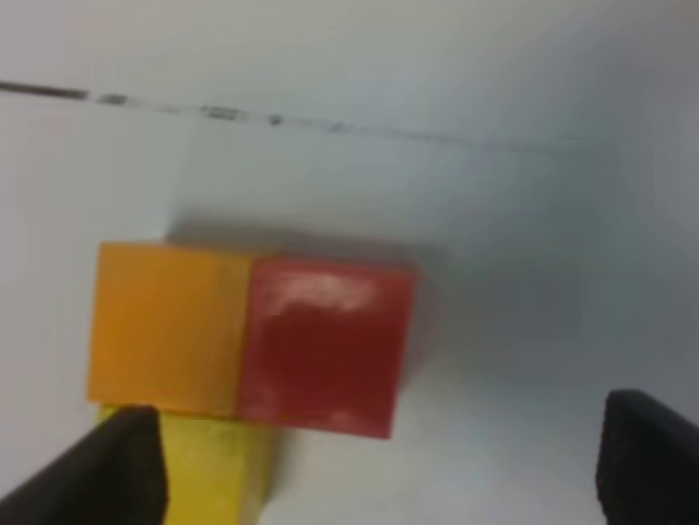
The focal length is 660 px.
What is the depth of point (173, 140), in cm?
19.9
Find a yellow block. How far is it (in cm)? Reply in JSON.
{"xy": [216, 458], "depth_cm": 16.2}
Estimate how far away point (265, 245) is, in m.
0.200
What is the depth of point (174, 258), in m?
0.160
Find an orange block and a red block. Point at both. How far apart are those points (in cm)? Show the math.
Orange block: at (170, 303), depth ≈ 16.0 cm
Red block: at (329, 322), depth ≈ 15.7 cm
Gap across the image ≈ 3.8 cm
Depth gap = 16.0 - 15.7 = 0.3 cm
Straight-line distance = sqrt(gap across the image^2 + depth gap^2) = sqrt(3.8^2 + 0.3^2) = 3.8 cm
